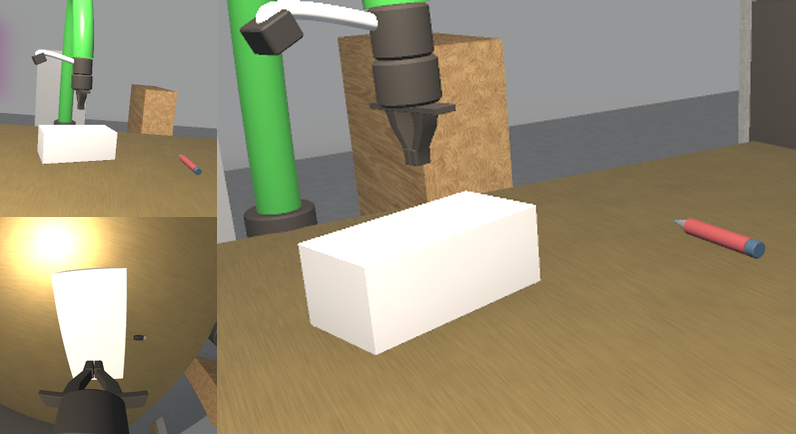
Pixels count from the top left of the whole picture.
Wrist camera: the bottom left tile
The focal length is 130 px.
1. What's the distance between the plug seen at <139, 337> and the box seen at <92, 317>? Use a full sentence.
Measured point to point, the plug seen at <139, 337> and the box seen at <92, 317> are 5.5 inches apart.
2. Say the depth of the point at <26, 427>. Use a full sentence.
Seen from the camera, the point at <26, 427> lies at a depth of 17.5 inches.
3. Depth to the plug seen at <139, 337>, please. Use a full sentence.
The camera sees the plug seen at <139, 337> at a depth of 11.1 inches.
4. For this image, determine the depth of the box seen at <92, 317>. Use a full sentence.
The estimated depth of the box seen at <92, 317> from the camera is 7.1 inches.
